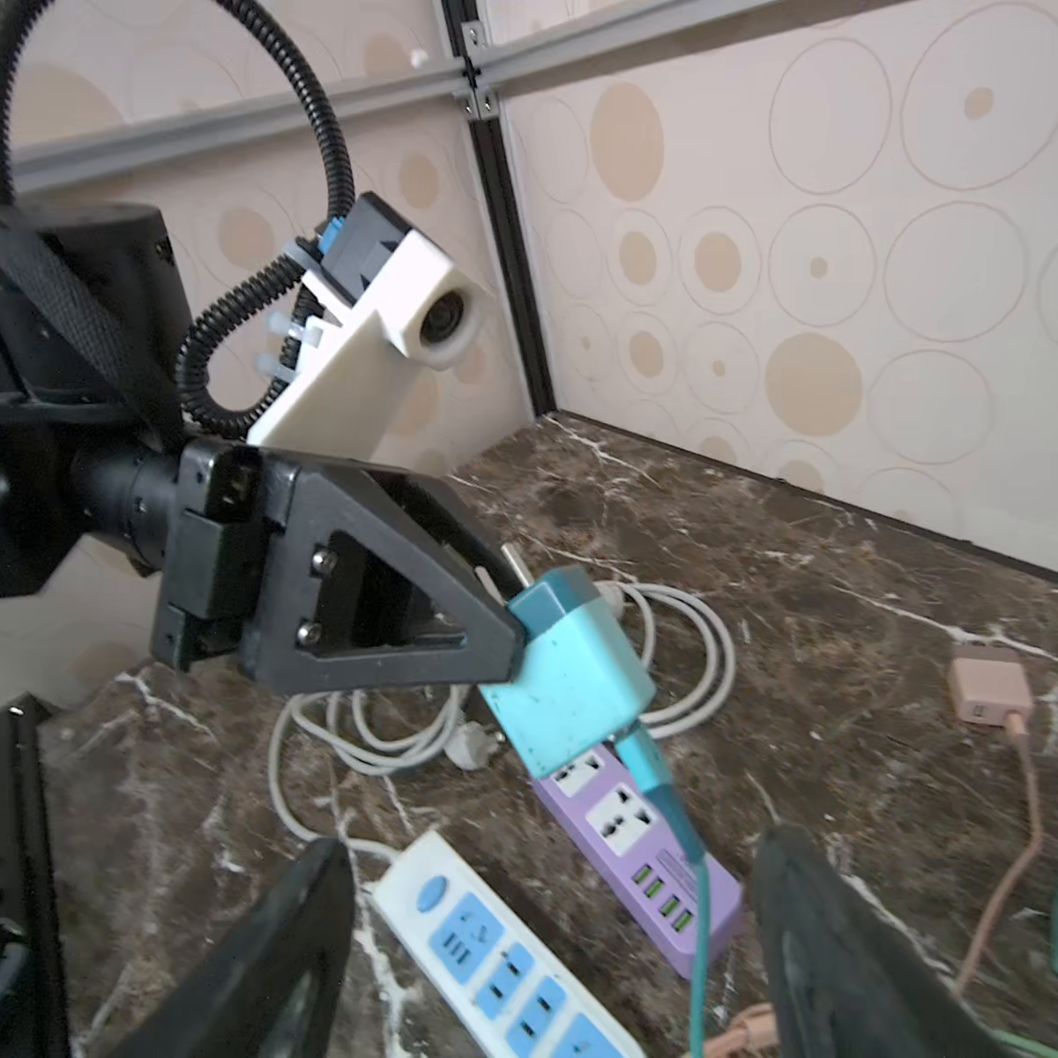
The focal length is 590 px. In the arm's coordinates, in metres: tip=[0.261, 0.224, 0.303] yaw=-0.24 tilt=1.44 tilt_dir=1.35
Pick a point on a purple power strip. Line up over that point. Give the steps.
Purple power strip: at (623, 835)
Going straight down, the gripper lands: below the image
Offset right in the image ≈ -0.001 m
Offset up in the image ≈ 0.150 m
Image right, in the arm's axes = (cos(yaw), sin(yaw)) = (cos(-0.24), sin(-0.24)) = (0.971, -0.238)
Image up, in the arm's axes = (-sin(yaw), cos(yaw)) = (0.238, 0.971)
Move = offset right × image right + offset up × image up = -0.001 × (0.971, -0.238) + 0.150 × (0.238, 0.971) = (0.035, 0.146) m
New position = tip + move = (0.261, 0.224) + (0.035, 0.146) = (0.296, 0.370) m
Length of the move = √(0.035² + 0.146²) = 0.150 m
Lined up already (within 0.02 m)? 0.150 ≥ 0.02, so no
